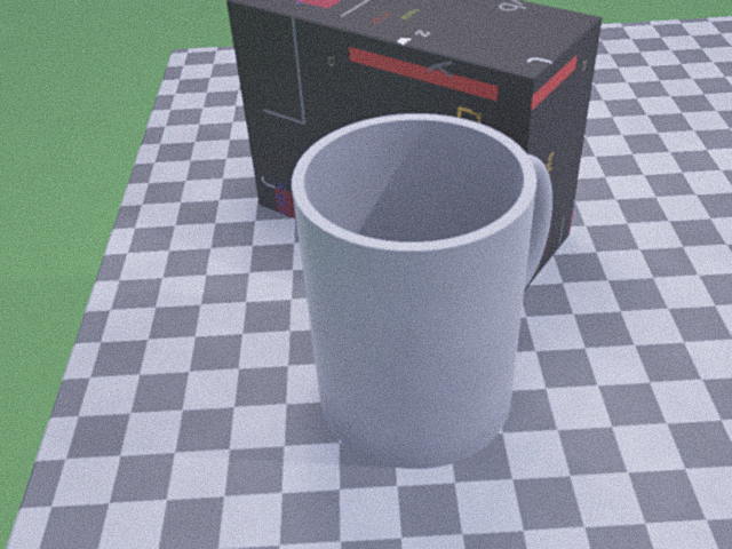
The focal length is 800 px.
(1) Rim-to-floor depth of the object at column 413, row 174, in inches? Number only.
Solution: 5.1
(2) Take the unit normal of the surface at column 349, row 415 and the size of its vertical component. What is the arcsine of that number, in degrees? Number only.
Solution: 0
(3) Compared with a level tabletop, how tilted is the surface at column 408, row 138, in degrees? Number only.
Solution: 90
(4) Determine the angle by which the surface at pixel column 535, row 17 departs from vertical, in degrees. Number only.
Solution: 90
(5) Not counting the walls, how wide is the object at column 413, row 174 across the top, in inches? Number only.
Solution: 3.5
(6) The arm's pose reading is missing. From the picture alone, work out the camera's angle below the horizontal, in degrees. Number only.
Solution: 40
